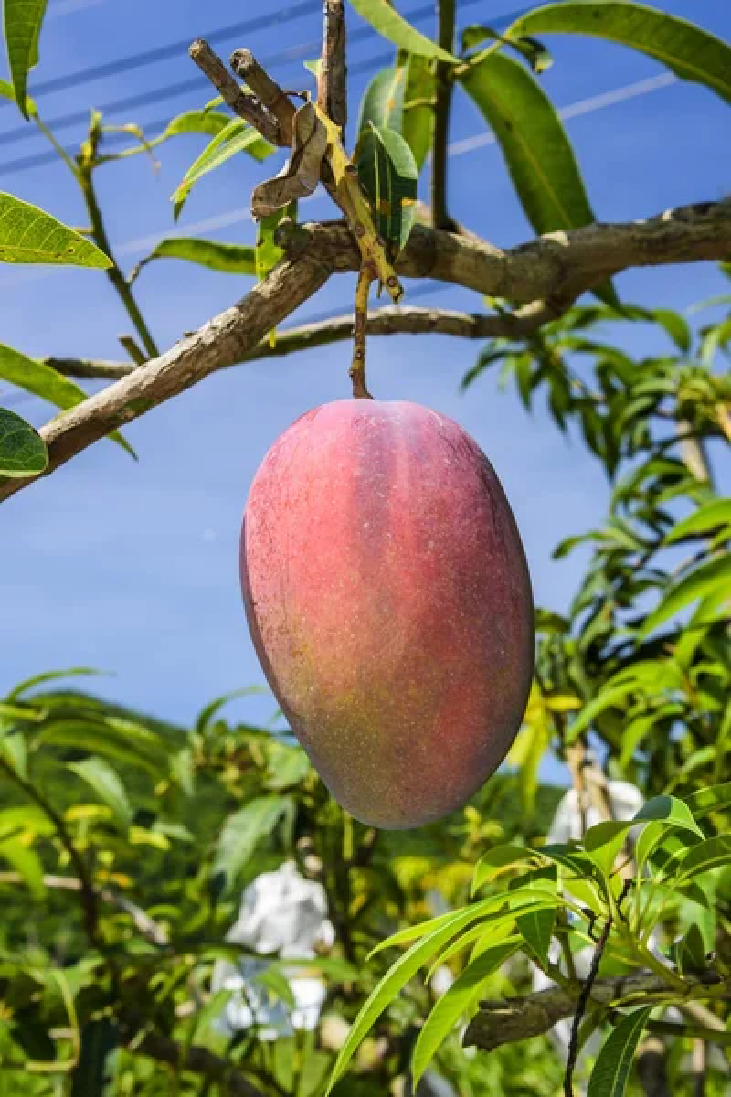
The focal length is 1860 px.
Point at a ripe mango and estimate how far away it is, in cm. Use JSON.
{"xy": [388, 606], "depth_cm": 47.8}
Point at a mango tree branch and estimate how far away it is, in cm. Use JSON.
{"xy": [342, 331], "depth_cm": 63.0}
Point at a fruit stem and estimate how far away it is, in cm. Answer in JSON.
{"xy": [360, 335], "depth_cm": 51.3}
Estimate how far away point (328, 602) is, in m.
0.483
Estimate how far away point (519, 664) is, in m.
0.495
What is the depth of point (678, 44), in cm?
67.9
